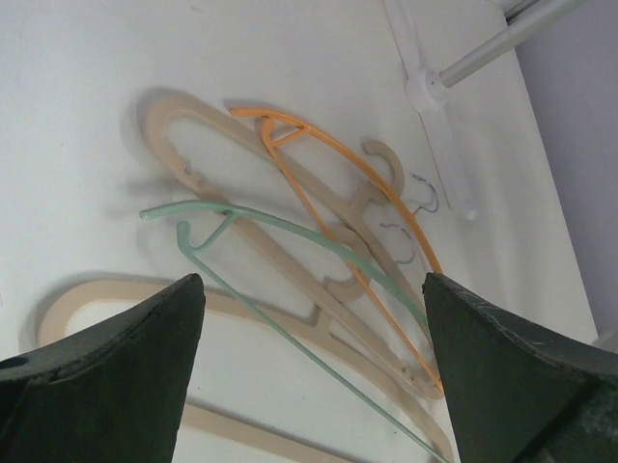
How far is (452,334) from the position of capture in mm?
118

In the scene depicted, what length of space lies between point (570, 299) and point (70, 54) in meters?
0.776

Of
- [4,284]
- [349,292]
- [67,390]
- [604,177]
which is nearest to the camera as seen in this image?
[67,390]

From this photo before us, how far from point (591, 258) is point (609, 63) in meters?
0.351

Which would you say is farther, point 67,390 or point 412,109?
point 412,109

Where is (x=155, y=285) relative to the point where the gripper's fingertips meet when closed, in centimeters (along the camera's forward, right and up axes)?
(18.1, -12.3, -2.4)

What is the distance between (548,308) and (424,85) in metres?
0.403

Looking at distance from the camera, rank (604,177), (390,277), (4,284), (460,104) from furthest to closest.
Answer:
(604,177)
(460,104)
(390,277)
(4,284)

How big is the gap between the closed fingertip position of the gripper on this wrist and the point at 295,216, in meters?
0.273

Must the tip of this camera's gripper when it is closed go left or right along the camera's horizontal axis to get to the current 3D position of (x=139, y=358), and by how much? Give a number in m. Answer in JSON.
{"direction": "left", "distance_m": 0.041}

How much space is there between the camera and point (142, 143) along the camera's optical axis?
1.157ft

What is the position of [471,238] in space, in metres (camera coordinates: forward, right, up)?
(0.574, 0.228, -0.010)

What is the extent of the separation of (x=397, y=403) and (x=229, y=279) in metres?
0.226

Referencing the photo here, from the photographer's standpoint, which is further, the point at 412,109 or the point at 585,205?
the point at 585,205

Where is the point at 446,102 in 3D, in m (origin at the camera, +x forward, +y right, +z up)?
(0.570, 0.192, 0.179)

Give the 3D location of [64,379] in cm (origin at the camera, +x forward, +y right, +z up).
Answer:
(6.8, -4.0, -2.4)

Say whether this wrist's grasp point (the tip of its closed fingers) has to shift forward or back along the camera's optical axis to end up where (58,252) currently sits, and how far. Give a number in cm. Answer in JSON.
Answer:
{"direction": "forward", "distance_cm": 15.1}

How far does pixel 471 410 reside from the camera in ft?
0.338

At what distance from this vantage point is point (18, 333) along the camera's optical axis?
27.7 cm

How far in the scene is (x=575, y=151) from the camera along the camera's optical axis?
2.524 feet

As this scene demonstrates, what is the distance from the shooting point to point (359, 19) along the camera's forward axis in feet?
1.811

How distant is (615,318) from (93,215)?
85.6cm

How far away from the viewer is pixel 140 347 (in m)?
0.096

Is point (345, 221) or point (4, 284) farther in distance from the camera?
point (345, 221)

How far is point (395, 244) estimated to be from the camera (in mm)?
488

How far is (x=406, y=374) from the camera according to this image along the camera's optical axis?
0.447 m

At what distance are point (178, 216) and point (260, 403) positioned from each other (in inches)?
6.87
